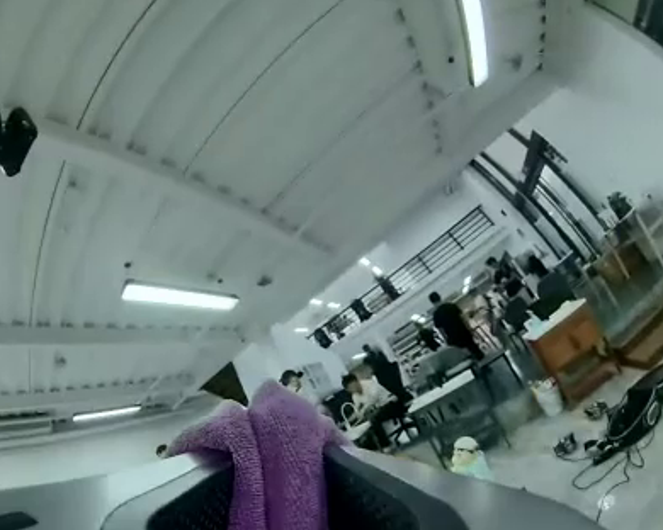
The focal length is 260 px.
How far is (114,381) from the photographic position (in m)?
2.720

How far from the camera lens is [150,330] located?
7.969ft

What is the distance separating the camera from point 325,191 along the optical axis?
2.500 metres

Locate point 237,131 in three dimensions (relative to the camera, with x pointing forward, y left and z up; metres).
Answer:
(1.572, 0.577, 0.893)

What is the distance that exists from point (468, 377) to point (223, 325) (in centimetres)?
306.1

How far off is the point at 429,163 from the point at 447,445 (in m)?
3.093

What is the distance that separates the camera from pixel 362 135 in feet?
7.244

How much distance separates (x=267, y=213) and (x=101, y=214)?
4.399 ft

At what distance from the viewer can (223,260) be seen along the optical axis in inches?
94.06

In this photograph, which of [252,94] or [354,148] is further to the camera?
[354,148]

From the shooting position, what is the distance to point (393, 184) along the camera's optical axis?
298.6cm

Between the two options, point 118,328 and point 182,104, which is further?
point 118,328

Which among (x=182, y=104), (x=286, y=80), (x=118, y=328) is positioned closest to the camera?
(x=182, y=104)

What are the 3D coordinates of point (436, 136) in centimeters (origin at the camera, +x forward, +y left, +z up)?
(270.7, -113.2, 139.1)

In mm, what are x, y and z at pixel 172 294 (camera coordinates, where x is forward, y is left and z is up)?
(1861, 1299, -205)

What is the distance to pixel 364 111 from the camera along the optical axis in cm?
202.0

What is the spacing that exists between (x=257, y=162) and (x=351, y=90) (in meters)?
0.860

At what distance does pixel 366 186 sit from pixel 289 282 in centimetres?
158.0

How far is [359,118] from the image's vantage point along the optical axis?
2045 millimetres

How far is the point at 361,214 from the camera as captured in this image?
3114 millimetres

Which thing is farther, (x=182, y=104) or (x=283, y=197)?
(x=283, y=197)

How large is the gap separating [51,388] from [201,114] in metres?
3.786

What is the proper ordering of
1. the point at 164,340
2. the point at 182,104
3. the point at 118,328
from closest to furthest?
the point at 182,104, the point at 118,328, the point at 164,340
